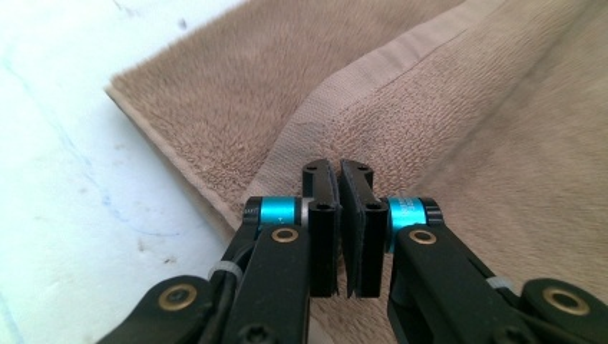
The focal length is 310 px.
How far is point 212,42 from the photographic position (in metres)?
0.180

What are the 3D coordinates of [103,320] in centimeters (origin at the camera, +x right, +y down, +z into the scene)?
(-8.1, 6.1, 12.5)

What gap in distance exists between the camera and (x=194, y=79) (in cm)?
17.0

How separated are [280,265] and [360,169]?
5.7 centimetres

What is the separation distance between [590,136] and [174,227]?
0.746 ft

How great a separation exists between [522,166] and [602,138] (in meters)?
0.057

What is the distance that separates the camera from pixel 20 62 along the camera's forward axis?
0.176 meters

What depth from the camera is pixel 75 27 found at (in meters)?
0.189

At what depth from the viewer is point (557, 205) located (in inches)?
5.84

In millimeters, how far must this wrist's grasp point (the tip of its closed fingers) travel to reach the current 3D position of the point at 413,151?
51

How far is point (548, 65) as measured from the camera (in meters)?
0.195

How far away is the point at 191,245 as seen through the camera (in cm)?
13.8

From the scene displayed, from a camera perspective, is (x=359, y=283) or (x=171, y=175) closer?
(x=359, y=283)

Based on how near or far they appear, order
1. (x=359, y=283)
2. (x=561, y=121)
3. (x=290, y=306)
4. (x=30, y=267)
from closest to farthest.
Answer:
(x=290, y=306)
(x=359, y=283)
(x=30, y=267)
(x=561, y=121)

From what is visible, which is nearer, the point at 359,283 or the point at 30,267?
the point at 359,283

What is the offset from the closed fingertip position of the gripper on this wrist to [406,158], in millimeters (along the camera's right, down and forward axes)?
(36, -12, 26)

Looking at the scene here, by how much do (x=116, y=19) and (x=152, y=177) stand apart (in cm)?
11.5

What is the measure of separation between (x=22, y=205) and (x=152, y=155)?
61 millimetres

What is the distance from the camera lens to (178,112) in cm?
16.1

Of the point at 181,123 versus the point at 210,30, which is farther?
the point at 210,30

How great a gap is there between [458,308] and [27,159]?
193mm

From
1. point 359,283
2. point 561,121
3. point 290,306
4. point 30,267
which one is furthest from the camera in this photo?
point 561,121

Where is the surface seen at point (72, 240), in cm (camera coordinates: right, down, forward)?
(-10.3, 3.1, 13.7)

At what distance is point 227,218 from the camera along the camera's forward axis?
0.124 meters

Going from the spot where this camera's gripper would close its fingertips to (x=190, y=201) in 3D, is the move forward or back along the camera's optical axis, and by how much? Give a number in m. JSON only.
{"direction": "forward", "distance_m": 0.030}

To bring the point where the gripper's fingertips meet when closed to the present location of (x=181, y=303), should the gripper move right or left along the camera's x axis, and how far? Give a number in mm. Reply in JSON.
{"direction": "left", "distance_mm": 32}

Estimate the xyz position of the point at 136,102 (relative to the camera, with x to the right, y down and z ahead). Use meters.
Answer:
(-0.084, -0.035, 0.157)
